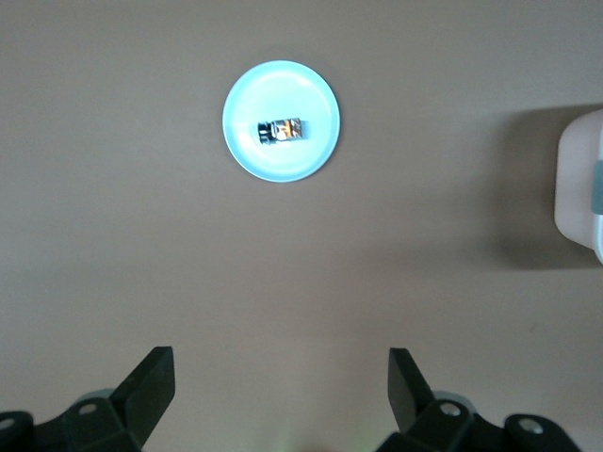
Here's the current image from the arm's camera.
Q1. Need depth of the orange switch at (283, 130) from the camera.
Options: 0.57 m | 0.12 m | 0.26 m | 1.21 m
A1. 0.57 m

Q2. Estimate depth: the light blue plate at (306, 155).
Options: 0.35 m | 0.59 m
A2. 0.59 m

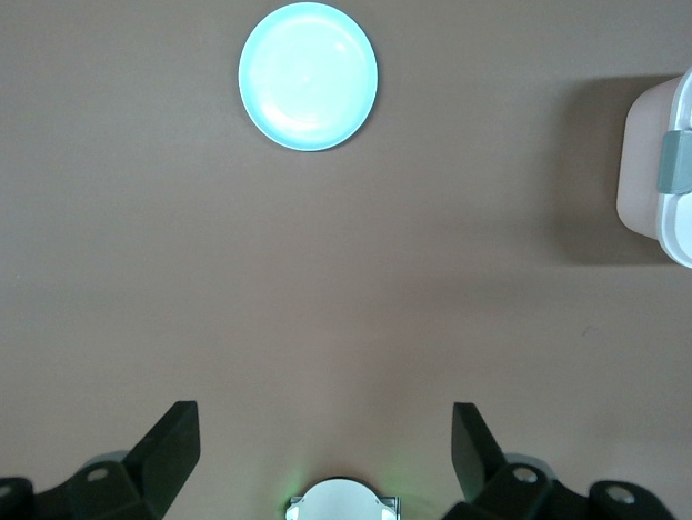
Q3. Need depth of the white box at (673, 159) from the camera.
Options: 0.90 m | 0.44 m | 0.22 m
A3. 0.44 m

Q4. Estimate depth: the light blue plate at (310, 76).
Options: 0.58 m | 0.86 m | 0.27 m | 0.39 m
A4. 0.58 m

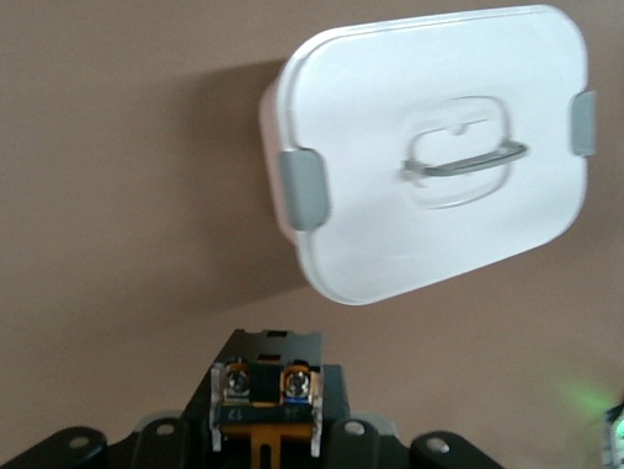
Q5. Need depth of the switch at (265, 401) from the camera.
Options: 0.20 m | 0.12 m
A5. 0.12 m

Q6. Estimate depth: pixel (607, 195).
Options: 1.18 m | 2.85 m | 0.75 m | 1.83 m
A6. 0.75 m

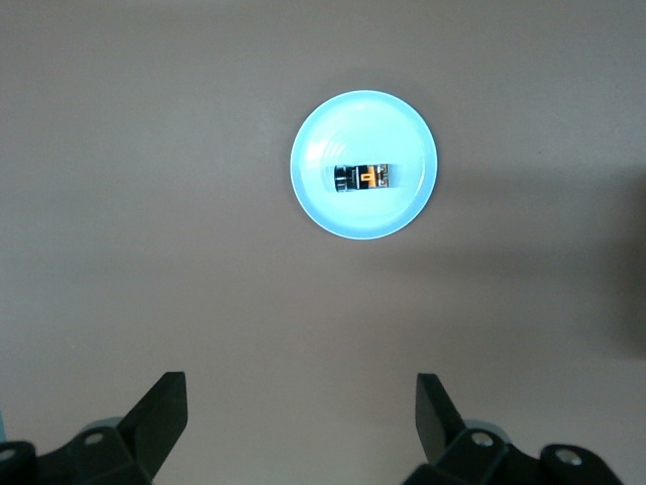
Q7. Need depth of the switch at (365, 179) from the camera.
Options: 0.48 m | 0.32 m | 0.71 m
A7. 0.48 m

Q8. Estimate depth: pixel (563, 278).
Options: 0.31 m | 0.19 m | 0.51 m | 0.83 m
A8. 0.51 m

